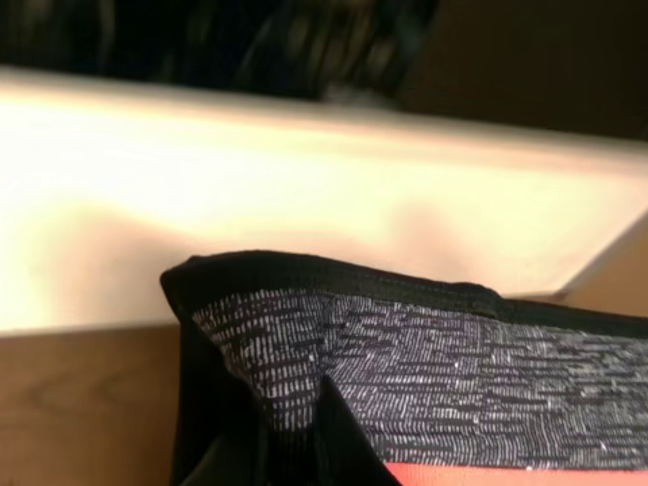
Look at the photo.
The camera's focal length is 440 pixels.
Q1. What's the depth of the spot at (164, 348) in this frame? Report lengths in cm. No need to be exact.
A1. The distance between the lens and the spot at (164, 348) is 67 cm.

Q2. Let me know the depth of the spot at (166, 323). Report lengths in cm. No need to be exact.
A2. In this image, the depth of the spot at (166, 323) is roughly 70 cm.

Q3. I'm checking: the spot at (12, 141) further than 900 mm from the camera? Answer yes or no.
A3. no

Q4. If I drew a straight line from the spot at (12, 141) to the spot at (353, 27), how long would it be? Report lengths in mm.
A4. distance from the spot at (12, 141) to the spot at (353, 27) is roughly 396 mm

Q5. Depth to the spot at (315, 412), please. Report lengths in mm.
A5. The spot at (315, 412) has a depth from the camera of 74 mm.

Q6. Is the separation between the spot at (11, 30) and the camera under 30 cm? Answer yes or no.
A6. no

